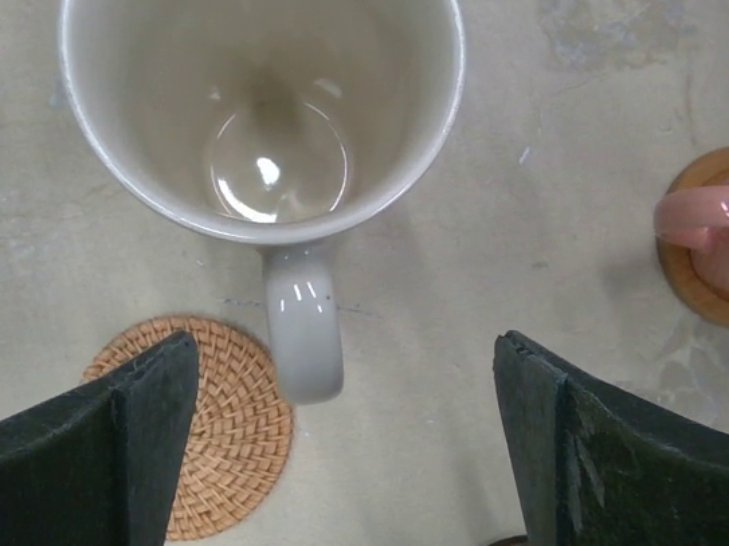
From the camera's point of view, is pixel (637, 498) more than 5.9 in away? Write 1 for yes and 0 for no. -> 0
Depth to pixel (686, 120), please. In inches, please. Number only. -> 11.6
So how far away from us is pixel (93, 438) in this picture? In inches, please. Number only. -> 3.4
